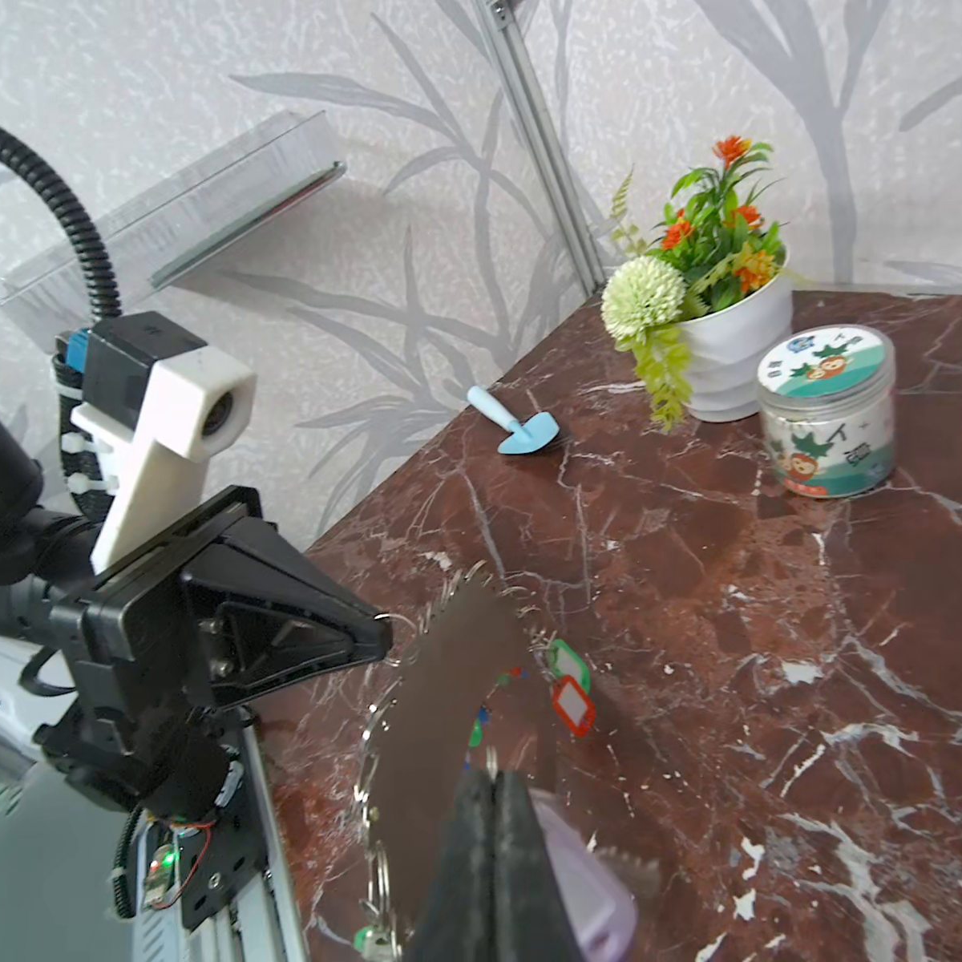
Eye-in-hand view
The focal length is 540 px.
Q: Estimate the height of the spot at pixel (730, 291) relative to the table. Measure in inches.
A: 4.7in
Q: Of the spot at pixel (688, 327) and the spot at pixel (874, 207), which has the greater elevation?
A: the spot at pixel (688, 327)
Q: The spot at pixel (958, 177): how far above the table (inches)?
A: 3.1in
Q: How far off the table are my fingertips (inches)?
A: 10.0in
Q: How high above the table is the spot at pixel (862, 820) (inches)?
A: 0.0in
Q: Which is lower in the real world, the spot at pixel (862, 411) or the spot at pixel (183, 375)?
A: the spot at pixel (862, 411)
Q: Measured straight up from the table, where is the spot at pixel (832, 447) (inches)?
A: 1.9in
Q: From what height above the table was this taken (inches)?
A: 13.4in
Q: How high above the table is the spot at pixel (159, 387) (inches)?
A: 12.3in
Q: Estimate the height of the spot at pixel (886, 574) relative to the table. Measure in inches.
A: 0.0in
